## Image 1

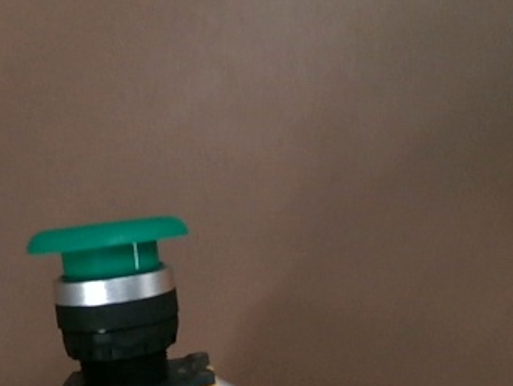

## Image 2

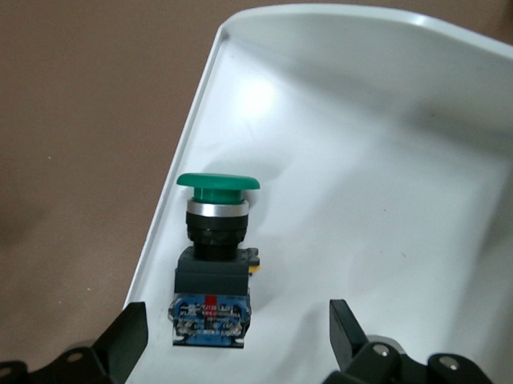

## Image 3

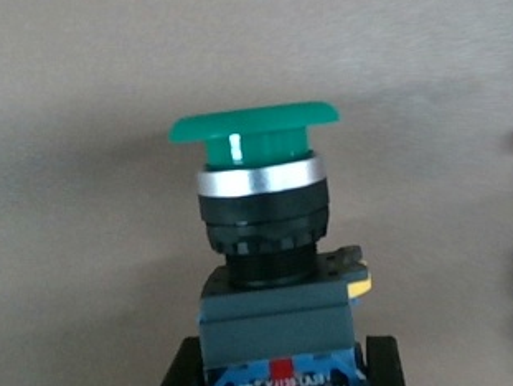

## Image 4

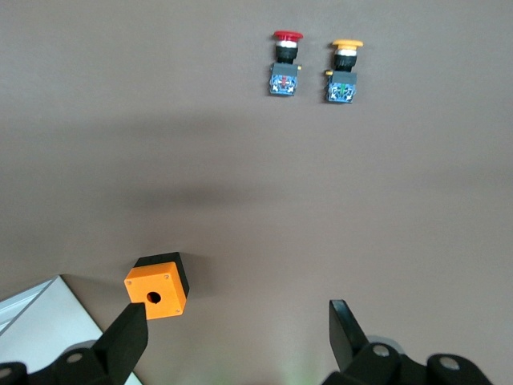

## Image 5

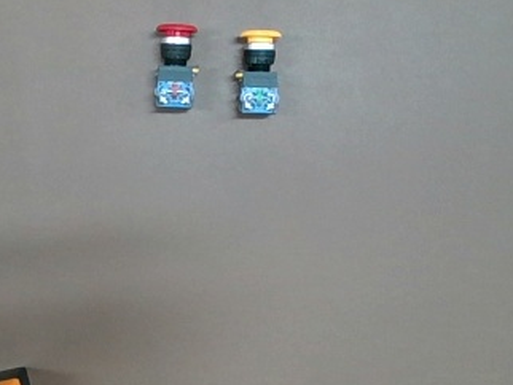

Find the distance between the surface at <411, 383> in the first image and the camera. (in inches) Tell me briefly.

Maybe 14.6 inches.

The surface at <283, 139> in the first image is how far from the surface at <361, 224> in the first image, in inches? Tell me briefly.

2.7 inches

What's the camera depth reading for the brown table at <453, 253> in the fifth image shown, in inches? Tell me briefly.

Maybe 25.3 inches.

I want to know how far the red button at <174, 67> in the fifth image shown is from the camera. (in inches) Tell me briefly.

22.1 inches.

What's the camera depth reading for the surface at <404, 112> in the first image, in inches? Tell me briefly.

Maybe 15.0 inches.

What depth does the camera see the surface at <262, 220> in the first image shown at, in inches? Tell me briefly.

Somewhere near 14.3 inches.

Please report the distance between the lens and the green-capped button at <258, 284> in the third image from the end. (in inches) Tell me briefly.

Close to 5.4 inches.

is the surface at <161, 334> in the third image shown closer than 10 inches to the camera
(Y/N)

Y.

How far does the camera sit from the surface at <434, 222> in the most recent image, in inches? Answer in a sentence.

The surface at <434, 222> in the most recent image sits about 25.1 inches away.

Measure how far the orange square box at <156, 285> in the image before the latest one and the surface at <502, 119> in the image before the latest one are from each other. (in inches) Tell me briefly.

roughly 22.3 inches

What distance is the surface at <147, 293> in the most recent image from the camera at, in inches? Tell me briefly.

23.8 inches or so.

